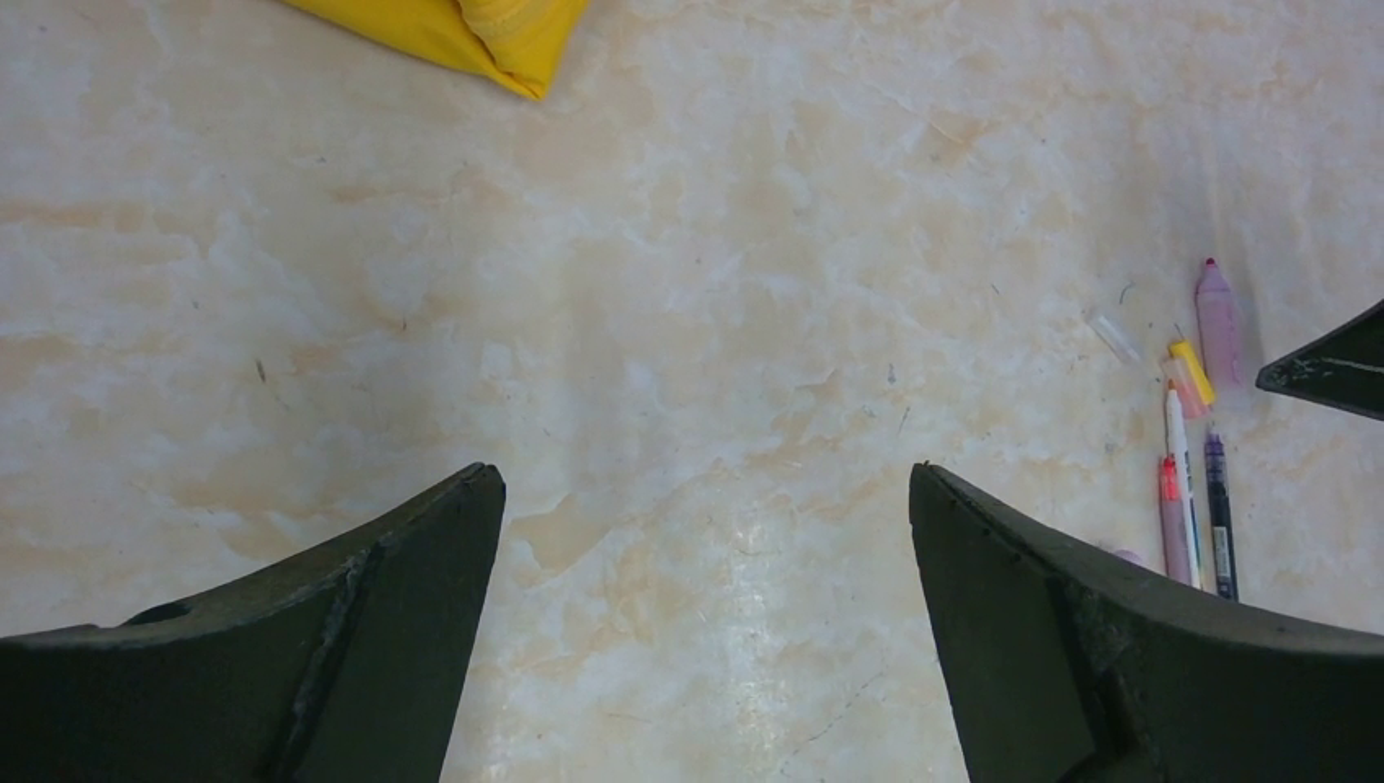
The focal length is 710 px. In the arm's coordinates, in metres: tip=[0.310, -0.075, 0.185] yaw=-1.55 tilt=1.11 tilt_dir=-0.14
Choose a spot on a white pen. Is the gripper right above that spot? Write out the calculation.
White pen: at (1174, 403)
Going straight down, the gripper lands at: (582, 515)
Error right in the picture ≈ 0.353 m
Error up in the picture ≈ 0.073 m
Picture right, in the arm's axes = (cos(yaw), sin(yaw)) = (cos(-1.55), sin(-1.55)) = (0.021, -1.000)
Picture up, in the arm's axes = (-sin(yaw), cos(yaw)) = (1.000, 0.021)
Move = error right × picture right + error up × picture up = 0.353 × (0.021, -1.000) + 0.073 × (1.000, 0.021) = (0.080, -0.351) m
Target = tip + move = (0.310, -0.075) + (0.080, -0.351) = (0.390, -0.426) m
Distance to move = √(0.080² + (-0.351)²) = 0.360 m
Lined up (within 0.02 m)? 0.360 ≥ 0.02, so no
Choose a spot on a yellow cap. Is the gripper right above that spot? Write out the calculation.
Yellow cap: at (1179, 349)
Going straight down, the gripper lands at: (582, 515)
Error right in the picture ≈ 0.367 m
Error up in the picture ≈ 0.108 m
Picture right, in the arm's axes = (cos(yaw), sin(yaw)) = (cos(-1.55), sin(-1.55)) = (0.021, -1.000)
Picture up, in the arm's axes = (-sin(yaw), cos(yaw)) = (1.000, 0.021)
Move = error right × picture right + error up × picture up = 0.367 × (0.021, -1.000) + 0.108 × (1.000, 0.021) = (0.116, -0.365) m
Target = tip + move = (0.310, -0.075) + (0.116, -0.365) = (0.426, -0.440) m
Distance to move = √(0.116² + (-0.365)²) = 0.383 m
Lined up (within 0.02 m)? 0.383 ≥ 0.02, so no
